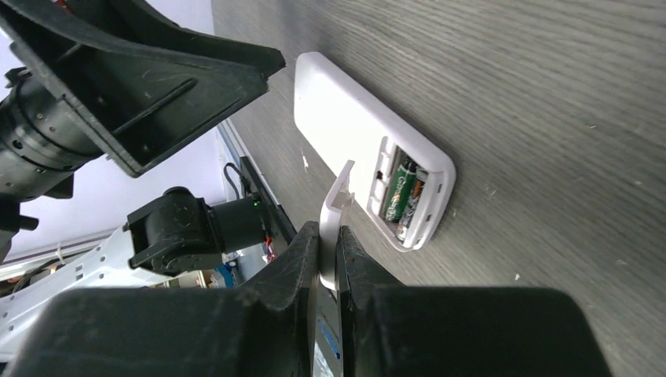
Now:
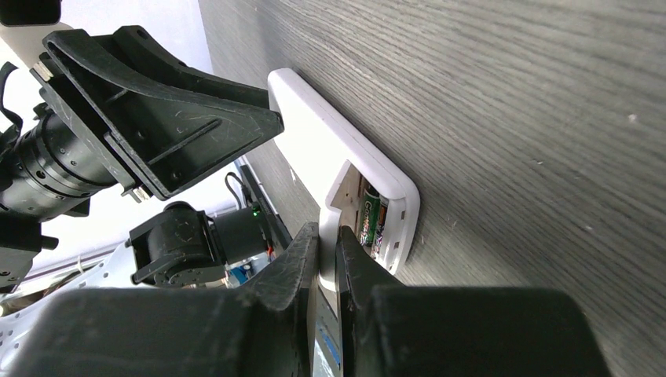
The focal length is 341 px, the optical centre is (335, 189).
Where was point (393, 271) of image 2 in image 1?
[419, 246]
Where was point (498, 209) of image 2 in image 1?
[543, 174]
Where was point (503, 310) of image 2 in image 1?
on the gripper
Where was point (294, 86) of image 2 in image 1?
[324, 69]
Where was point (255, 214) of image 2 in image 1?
[256, 203]
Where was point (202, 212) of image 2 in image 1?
[201, 199]
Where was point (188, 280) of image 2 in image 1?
[185, 266]
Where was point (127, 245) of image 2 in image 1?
[125, 229]
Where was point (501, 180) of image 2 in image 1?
[549, 146]
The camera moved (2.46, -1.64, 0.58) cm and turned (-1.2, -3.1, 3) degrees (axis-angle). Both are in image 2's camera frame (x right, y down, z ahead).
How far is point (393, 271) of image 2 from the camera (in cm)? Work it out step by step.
Match in image 1: (419, 246)
Lens distortion: small
With the camera's turn undone = (419, 246) rotated by (1.2, 3.1, -3) degrees = (441, 234)
Shift in x = 441 − 393 = 48 px
Pixels from centre = 441 − 335 = 106 px
Depth = (focal length × move right − pixels from centre × move ahead) / shift = (341 × 2.46 − 106 × 0.58) / 48 = (838.86 − 61.48) / 48 = 777.38 / 48 = 16.2 cm
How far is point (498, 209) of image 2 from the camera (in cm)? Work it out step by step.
Match in image 1: (543, 174)
Lens distortion: small
With the camera's turn undone = (543, 174) rotated by (1.2, 3.1, -3) degrees = (568, 154)
Shift in x = 568 − 498 = 70 px
Pixels from centre = 568 − 335 = 233 px
Depth = (focal length × move right − pixels from centre × move ahead) / shift = (341 × 2.46 − 233 × 0.58) / 70 = (838.86 − 135.14) / 70 = 703.72 / 70 = 10.1 cm
